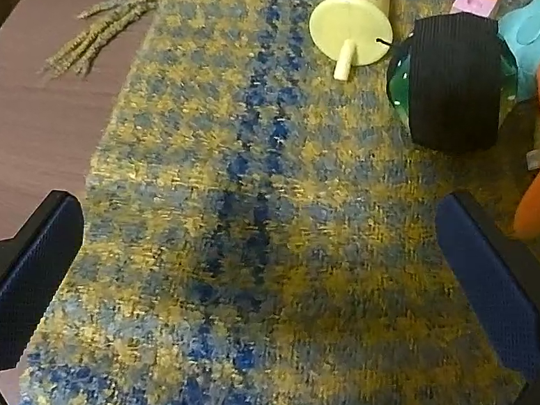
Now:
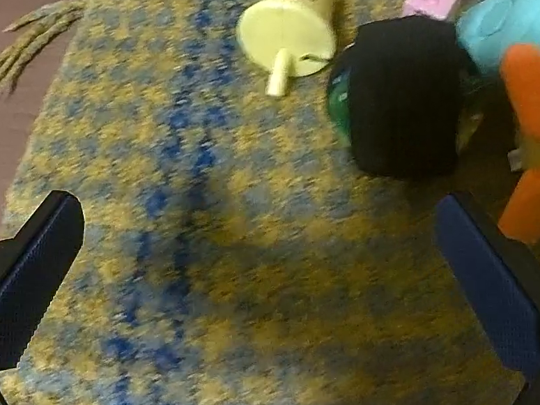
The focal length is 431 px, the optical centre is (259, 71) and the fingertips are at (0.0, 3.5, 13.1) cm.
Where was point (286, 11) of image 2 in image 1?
[352, 6]
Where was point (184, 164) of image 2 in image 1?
[261, 136]
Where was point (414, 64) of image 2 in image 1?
[462, 55]
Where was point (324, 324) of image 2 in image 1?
[387, 271]
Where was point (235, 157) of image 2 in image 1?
[306, 130]
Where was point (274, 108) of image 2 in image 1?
[339, 91]
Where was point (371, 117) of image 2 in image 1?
[426, 98]
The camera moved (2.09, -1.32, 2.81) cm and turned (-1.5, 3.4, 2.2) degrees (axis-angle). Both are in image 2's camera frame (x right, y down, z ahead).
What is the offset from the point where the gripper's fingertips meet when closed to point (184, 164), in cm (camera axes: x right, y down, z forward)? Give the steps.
In image 1: (261, 136)
Lens distortion: small
Without the rotation = (261, 136) rotated by (1.5, -3.4, -2.2) degrees = (238, 125)
Disparity in x = 238 - 184 = 54 px
Pixels from centre = 238 - 259 = -21 px
Depth = (focal length · move right - pixels from centre · move ahead) / disparity = (431 · 2.09 - (-21) · 2.81) / 54 = (900.79 - (-59.01)) / 54 = 959.8 / 54 = 17.8 cm
Right of the camera ≈ -3.2 cm
Down from the camera ≈ 4.0 cm
From the fingertips = (right, down, depth) - fingertips = (-3.2, 4.0, 17.8) - (0.0, 3.5, 13.1) = (-3.2, 0.5, 4.7) cm
Between the fingers? no
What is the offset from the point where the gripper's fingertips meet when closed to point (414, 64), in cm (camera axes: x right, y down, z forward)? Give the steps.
In image 1: (462, 55)
Lens distortion: too large to triangulate
Depth ≈ 13.2 cm
Right of the camera ≈ 5.0 cm
Down from the camera ≈ -0.2 cm
From the fingertips = (right, down, depth) - fingertips = (5.0, -0.2, 13.2) - (0.0, 3.5, 13.1) = (5.0, -3.7, 0.1) cm
Between the fingers? no
